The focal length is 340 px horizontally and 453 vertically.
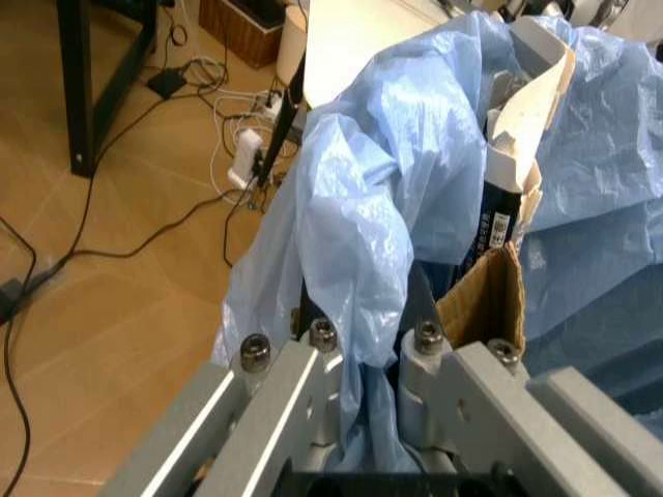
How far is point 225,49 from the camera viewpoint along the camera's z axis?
182.3cm

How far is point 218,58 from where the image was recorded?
5.729 feet

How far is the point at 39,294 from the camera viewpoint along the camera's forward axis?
83.8 centimetres

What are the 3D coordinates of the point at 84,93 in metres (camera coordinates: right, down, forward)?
(-0.686, -0.328, 0.924)

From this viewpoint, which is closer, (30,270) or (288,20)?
(30,270)

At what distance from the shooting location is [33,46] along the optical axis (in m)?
1.256

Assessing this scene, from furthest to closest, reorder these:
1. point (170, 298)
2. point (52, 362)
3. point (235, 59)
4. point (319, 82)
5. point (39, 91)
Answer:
point (235, 59) → point (39, 91) → point (170, 298) → point (52, 362) → point (319, 82)

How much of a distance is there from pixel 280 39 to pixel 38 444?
1.715 metres

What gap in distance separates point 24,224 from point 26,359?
319 mm

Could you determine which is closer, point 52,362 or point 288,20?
point 52,362

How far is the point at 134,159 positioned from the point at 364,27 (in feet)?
3.510

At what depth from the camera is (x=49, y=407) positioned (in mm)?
732

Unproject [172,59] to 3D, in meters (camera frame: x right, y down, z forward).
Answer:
(-0.751, -0.682, 1.582)

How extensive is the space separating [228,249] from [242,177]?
26.2 cm

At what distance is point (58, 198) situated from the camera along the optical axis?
0.990 m

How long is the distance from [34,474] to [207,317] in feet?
1.447

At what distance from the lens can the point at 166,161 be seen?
1.243 metres

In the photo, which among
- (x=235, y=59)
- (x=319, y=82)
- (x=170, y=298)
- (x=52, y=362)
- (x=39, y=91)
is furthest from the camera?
(x=235, y=59)

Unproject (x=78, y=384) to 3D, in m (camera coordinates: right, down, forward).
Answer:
(-0.591, 0.236, 0.776)

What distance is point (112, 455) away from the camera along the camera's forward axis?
735 mm

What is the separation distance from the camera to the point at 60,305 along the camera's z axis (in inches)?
33.21

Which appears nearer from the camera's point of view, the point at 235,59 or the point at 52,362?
the point at 52,362

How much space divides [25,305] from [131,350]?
0.831 feet
